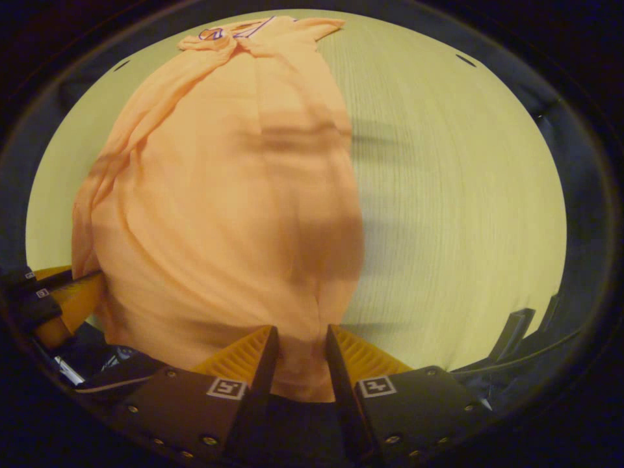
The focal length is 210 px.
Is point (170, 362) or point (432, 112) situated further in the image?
point (432, 112)

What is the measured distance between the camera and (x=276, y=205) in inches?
4.96

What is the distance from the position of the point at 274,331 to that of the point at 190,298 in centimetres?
6.6

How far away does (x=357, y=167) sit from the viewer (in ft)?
0.440

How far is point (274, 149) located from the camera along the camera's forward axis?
128 millimetres

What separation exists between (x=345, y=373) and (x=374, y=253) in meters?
0.085

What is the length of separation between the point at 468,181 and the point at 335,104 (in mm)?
131

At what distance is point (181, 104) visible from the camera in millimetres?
125

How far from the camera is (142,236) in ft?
0.392

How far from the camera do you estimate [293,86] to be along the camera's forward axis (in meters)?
0.130

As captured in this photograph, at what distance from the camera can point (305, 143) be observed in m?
0.129

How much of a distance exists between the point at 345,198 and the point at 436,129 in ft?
0.404

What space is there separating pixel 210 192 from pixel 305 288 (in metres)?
0.095

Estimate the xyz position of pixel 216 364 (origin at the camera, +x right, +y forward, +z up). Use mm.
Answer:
(-49, 79, -76)

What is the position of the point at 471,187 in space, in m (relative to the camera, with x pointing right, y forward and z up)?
(0.138, 0.137, 0.046)

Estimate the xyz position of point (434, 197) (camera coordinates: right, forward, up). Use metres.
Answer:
(0.092, 0.135, 0.032)

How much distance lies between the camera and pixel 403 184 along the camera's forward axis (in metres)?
0.135

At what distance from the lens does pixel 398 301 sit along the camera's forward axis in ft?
0.427

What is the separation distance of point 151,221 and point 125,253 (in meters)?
0.041
